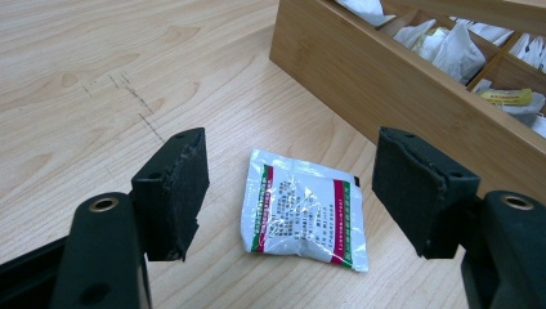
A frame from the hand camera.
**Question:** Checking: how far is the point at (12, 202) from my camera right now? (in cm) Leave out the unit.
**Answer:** 16.2

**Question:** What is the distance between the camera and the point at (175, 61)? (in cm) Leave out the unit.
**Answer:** 24.5

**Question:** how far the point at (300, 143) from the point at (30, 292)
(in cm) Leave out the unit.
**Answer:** 18.0

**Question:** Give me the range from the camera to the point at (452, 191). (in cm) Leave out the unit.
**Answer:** 7.1

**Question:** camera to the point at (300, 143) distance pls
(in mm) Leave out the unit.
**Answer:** 218

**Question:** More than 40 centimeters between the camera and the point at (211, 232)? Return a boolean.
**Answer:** False

